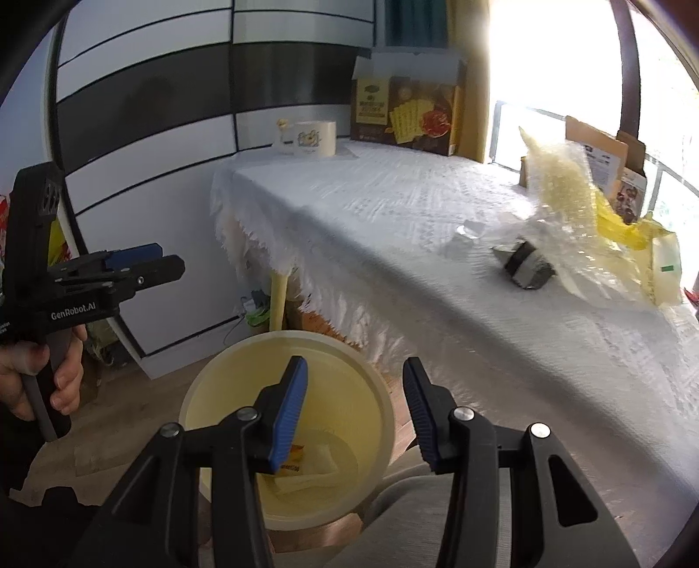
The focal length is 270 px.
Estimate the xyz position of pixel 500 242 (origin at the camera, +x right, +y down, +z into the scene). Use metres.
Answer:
(0.149, -0.050, 0.239)

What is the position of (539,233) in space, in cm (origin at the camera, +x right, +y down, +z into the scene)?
(15.4, -4.9, 17.8)

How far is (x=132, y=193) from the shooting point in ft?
1.750

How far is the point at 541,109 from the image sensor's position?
4.661ft

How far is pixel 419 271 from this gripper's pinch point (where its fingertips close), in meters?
0.096

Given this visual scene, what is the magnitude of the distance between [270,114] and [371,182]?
56.6 centimetres

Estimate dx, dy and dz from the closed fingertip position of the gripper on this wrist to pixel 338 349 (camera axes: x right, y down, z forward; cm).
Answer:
(-1.8, 3.0, 18.0)

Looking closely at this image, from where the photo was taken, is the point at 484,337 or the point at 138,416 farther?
the point at 138,416

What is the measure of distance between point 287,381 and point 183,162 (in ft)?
2.582

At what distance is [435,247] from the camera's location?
0.733ft

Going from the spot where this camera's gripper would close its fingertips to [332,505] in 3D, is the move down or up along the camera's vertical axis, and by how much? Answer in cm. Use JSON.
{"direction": "down", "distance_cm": 14.9}

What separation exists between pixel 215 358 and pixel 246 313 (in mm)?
660

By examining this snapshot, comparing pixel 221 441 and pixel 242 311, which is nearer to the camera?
pixel 221 441

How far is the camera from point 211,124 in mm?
579

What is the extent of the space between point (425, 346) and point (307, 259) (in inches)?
6.75

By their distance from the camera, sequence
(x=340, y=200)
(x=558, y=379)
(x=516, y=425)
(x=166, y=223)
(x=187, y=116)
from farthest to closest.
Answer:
1. (x=166, y=223)
2. (x=187, y=116)
3. (x=340, y=200)
4. (x=516, y=425)
5. (x=558, y=379)

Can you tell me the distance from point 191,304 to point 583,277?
3.431ft

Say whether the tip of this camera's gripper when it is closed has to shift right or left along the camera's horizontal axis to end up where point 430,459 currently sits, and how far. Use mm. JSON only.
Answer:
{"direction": "right", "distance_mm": 22}

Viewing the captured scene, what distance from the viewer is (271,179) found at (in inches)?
15.83

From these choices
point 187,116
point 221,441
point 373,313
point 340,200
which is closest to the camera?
point 221,441

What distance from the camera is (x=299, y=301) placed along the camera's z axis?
0.789 meters

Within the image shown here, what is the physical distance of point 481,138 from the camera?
0.630 meters

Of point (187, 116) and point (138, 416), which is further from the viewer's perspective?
point (138, 416)

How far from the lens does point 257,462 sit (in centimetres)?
6.1

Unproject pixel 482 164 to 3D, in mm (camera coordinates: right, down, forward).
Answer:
(366, -359, 629)

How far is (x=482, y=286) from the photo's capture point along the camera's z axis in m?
0.180

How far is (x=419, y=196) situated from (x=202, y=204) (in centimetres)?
66.9
